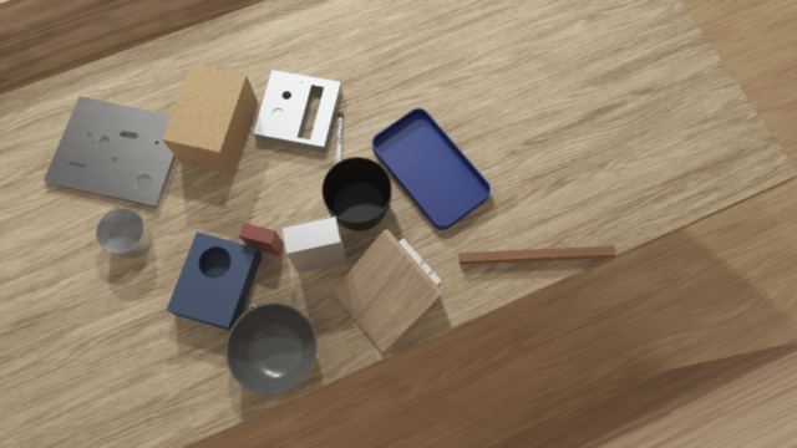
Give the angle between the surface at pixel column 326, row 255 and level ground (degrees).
90 degrees
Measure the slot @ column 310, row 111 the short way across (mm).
24 mm
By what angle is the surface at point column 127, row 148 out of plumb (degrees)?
90 degrees
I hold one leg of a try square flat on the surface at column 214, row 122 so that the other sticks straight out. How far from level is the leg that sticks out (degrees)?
90 degrees
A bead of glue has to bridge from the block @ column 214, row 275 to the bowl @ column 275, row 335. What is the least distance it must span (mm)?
8 mm
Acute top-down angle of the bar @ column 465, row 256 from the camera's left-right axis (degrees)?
3 degrees
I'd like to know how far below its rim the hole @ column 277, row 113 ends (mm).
3 mm
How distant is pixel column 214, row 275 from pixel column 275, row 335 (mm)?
135 mm
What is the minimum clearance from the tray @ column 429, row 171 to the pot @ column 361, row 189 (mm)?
27 mm
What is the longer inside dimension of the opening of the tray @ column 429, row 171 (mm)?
193 mm
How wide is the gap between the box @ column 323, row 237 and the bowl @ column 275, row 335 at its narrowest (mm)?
58 mm
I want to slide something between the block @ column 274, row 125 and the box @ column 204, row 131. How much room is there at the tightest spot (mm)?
16 mm
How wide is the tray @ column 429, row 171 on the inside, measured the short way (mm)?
107 mm
